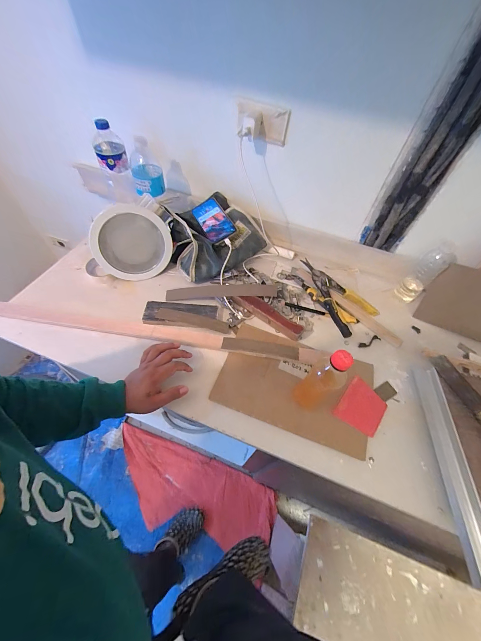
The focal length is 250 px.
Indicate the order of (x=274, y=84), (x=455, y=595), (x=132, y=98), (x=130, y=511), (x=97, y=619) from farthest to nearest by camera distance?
(x=130, y=511) → (x=455, y=595) → (x=132, y=98) → (x=274, y=84) → (x=97, y=619)

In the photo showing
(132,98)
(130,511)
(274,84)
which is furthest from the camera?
(130,511)

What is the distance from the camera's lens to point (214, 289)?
625mm

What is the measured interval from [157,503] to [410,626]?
0.929 meters

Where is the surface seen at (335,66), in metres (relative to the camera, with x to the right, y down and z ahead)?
(0.185, -0.499, 0.492)

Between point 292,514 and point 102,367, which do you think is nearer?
point 102,367

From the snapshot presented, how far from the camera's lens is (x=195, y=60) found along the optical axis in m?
0.377

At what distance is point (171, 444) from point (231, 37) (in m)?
1.357

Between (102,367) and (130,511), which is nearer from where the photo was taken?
(102,367)

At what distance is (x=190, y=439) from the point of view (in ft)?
3.834

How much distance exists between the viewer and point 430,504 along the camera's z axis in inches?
17.06

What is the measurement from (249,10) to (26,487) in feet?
1.732

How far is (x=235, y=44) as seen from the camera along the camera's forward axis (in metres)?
0.337

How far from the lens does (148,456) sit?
1189 mm

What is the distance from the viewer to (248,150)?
608mm

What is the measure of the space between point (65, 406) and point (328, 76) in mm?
787

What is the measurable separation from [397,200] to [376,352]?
36.3 centimetres

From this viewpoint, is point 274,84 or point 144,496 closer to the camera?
point 274,84

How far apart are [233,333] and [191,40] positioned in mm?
479

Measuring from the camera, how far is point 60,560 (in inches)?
8.64

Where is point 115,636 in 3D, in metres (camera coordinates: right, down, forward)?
(-0.111, 0.281, 0.223)

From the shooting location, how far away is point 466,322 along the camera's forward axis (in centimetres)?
66.0

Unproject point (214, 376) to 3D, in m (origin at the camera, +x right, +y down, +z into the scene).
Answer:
(-0.055, 0.117, 0.529)
